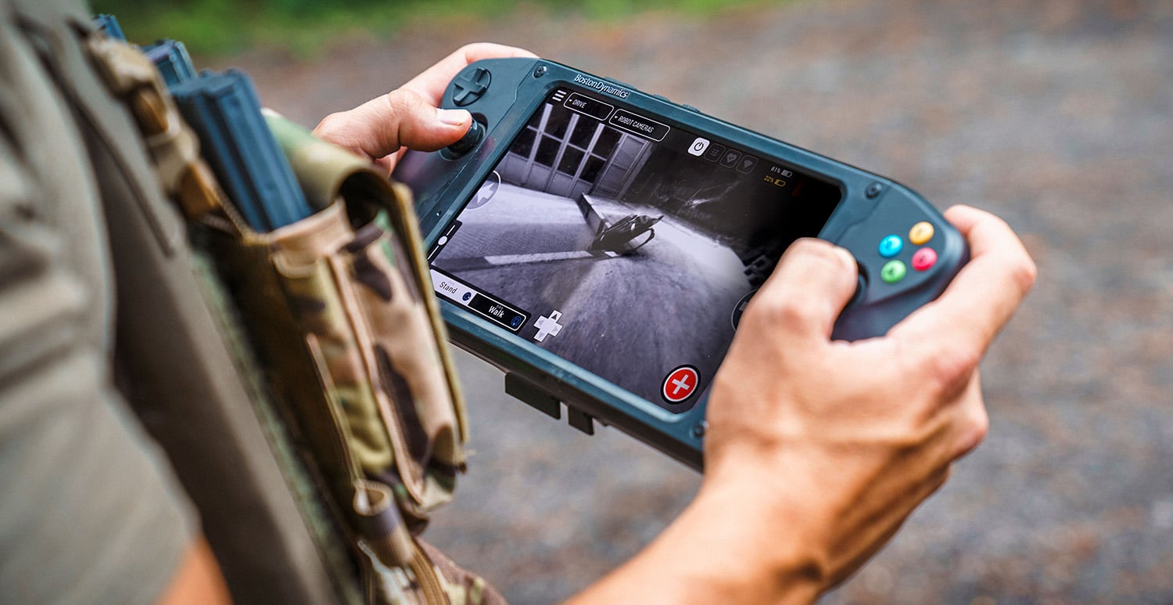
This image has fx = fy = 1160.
The estimated depth of the handheld tablet controller from the camera is 49.4 cm.
